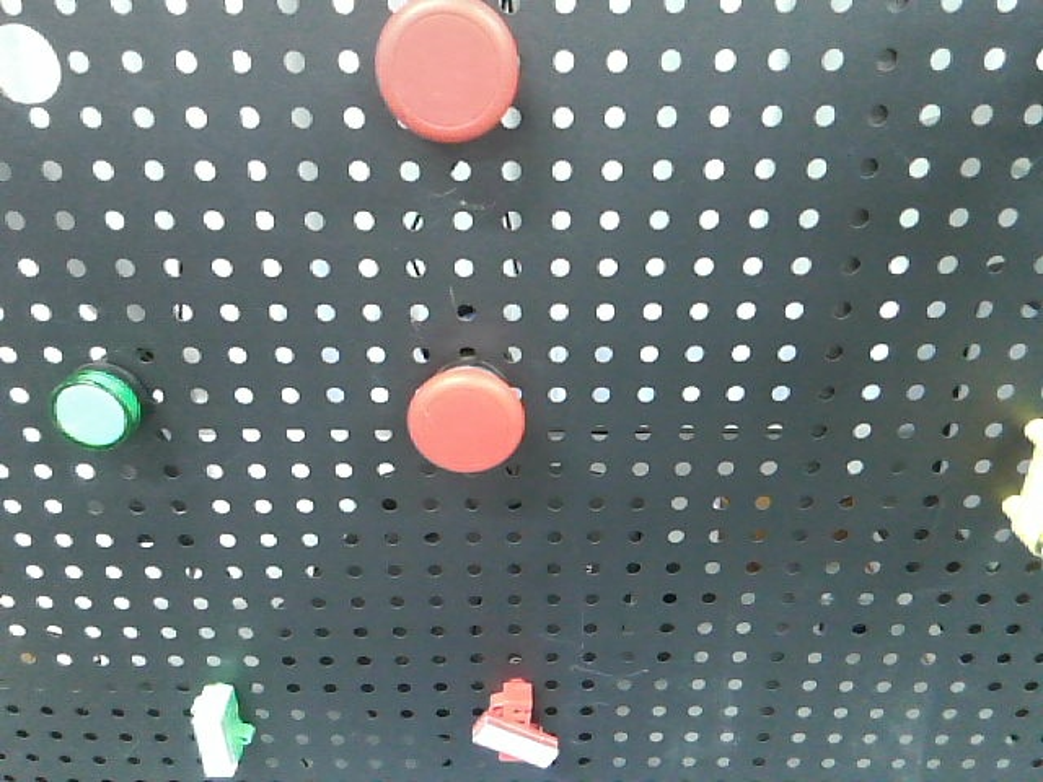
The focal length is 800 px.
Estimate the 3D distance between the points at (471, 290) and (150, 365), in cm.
11.6
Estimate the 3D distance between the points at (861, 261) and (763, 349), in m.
0.042
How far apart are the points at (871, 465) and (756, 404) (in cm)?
5.4
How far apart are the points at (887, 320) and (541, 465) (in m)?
0.131
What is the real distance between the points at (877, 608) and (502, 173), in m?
0.233
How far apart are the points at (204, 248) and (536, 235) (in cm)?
10.8
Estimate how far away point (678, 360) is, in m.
0.278
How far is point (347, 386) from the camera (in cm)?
28.2
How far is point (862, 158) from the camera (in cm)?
25.1
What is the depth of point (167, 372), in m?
0.281
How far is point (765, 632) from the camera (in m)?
0.338
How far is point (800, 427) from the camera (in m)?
0.293
